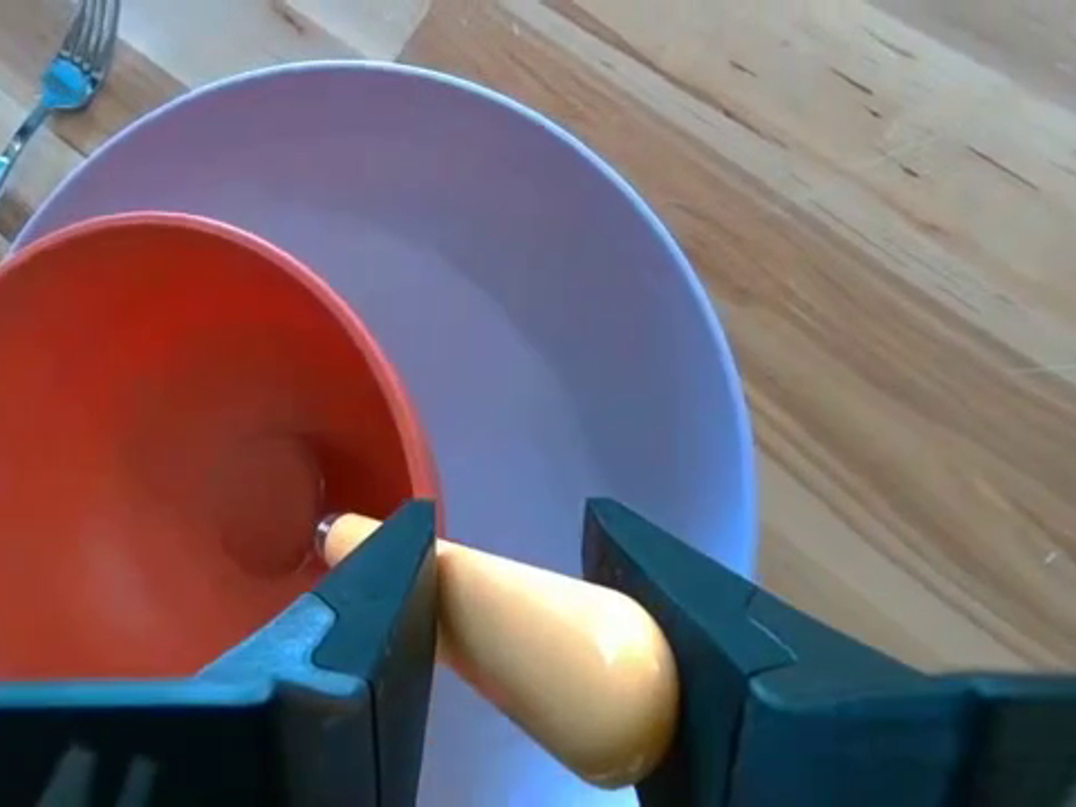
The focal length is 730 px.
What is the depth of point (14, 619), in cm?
20.0
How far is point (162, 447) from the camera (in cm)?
23.6
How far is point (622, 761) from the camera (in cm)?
7.3
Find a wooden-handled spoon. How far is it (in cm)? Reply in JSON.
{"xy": [554, 639], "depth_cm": 7.9}
